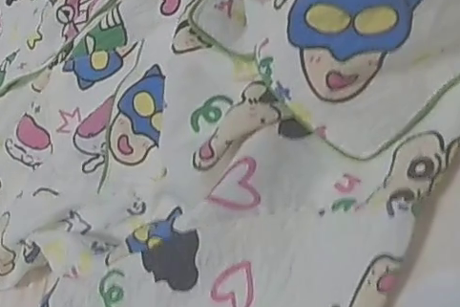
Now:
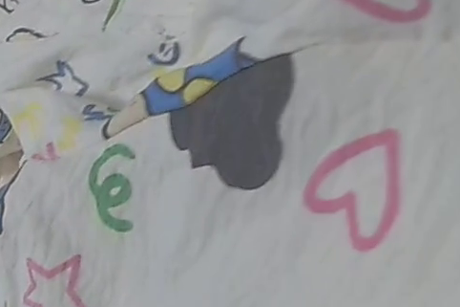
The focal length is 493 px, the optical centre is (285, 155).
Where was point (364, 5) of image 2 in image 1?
[227, 205]
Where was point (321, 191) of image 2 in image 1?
[218, 291]
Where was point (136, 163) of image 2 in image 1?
[125, 279]
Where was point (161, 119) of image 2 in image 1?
[137, 255]
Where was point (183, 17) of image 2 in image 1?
[146, 186]
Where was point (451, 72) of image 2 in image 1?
[270, 231]
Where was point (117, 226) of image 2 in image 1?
out of view
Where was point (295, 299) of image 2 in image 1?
out of view
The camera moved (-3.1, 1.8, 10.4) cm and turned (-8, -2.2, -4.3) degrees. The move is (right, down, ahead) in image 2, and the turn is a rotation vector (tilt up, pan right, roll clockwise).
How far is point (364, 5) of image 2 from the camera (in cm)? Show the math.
Same point in image 1: (227, 205)
Lens distortion: small
With the camera's turn undone = (227, 205) rotated by (8, 2.2, 4.3) degrees = (245, 132)
Parallax in y = 132 − 5 = 127 px
Pixels from centre = 132 − 155 = -23 px
Depth = (focal length × move down − pixels from centre × move ahead) ÷ parallax = (493 × 1.8 − (-23) × 10.4) ÷ 127 = (887.4 − (-239.2)) ÷ 127 = 1126.6 ÷ 127 = 8.9 cm
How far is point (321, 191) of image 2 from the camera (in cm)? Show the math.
Same point in image 1: (218, 291)
Lens distortion: small
With the camera's turn undone = (218, 291) rotated by (8, 2.2, 4.3) degrees = (232, 214)
Parallax in x = 232 − 321 = -89 px
Pixels from centre = 232 − 285 = -53 px
Depth = (focal length × move right − pixels from centre × move ahead) ÷ parallax = (493 × (-3.1) − (-53) × 10.4) ÷ (-89) = (-1528.3 − (-551.2)) ÷ (-89) = -977.1 ÷ (-89) = 11.0 cm
